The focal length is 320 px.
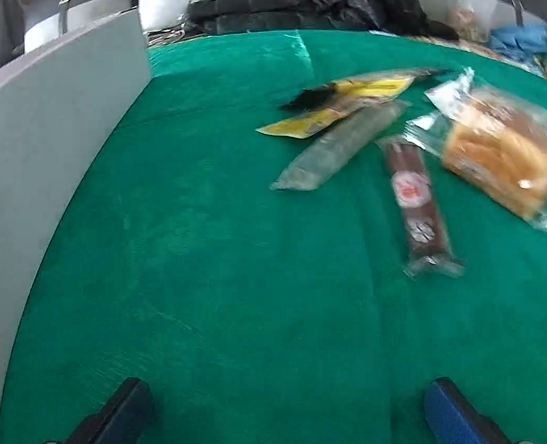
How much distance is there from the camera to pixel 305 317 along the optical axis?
121 millimetres

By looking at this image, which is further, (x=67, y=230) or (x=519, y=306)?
(x=67, y=230)

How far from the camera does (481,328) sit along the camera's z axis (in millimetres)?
110

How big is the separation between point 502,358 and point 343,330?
0.234ft

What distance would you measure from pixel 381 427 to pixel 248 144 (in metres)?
0.182

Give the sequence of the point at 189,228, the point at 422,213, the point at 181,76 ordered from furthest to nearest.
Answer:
the point at 181,76
the point at 189,228
the point at 422,213

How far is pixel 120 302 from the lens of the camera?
0.431 ft

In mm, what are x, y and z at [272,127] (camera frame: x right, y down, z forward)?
(-1, -67, 222)

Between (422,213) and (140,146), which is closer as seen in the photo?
(422,213)

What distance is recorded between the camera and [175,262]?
0.146 m

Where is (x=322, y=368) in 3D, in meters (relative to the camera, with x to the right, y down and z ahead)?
(0.018, 0.052, 0.106)

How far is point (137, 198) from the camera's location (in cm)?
18.3

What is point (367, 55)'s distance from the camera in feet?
1.205

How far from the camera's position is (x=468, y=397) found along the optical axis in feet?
0.297

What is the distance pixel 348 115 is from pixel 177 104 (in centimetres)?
16.1

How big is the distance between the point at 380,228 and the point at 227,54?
351 millimetres

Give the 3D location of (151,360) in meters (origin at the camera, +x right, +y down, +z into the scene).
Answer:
(-0.049, 0.052, 0.111)

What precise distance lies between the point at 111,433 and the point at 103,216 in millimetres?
135

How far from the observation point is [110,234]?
163 mm

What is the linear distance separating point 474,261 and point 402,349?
0.211 ft

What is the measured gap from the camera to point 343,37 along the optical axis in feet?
1.450

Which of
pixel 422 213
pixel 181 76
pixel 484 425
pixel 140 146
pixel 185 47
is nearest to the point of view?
pixel 484 425
